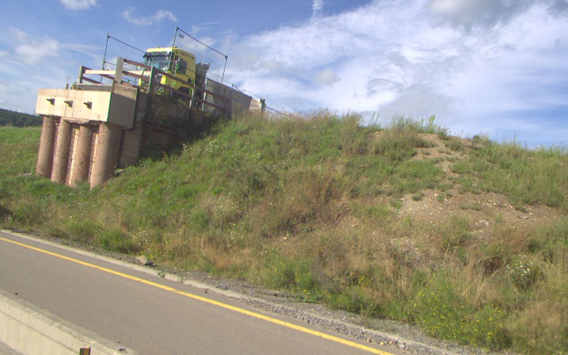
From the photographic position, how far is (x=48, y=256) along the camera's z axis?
8.25 metres

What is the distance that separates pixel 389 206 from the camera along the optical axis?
11.3 meters

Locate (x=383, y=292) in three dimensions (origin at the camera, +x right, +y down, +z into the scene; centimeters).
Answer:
(175, 193, 689)

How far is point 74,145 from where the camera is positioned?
19.7m

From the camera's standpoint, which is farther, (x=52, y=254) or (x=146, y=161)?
(x=146, y=161)

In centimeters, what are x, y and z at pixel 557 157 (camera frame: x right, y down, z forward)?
(1104, -77, 1597)

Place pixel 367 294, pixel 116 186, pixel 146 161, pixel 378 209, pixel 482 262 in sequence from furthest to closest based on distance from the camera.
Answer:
pixel 146 161, pixel 116 186, pixel 378 209, pixel 482 262, pixel 367 294

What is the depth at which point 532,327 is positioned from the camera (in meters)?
5.56

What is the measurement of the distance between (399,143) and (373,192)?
3499 mm

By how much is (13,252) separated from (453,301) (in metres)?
8.32

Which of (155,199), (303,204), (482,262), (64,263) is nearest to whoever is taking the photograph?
(64,263)

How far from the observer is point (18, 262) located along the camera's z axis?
23.9 ft

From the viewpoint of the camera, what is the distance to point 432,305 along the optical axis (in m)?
5.96

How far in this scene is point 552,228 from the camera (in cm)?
993

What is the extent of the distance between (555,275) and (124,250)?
9701mm

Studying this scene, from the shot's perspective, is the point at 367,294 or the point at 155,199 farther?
the point at 155,199

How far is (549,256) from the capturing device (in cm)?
916

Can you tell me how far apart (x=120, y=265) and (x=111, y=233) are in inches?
101

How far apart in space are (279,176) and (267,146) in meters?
3.72

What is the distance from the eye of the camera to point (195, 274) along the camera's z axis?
8250 mm

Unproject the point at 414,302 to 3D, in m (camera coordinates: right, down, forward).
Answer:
(2.09, 1.92, 6.27)

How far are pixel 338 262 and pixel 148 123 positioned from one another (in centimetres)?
1439

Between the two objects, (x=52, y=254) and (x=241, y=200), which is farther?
(x=241, y=200)
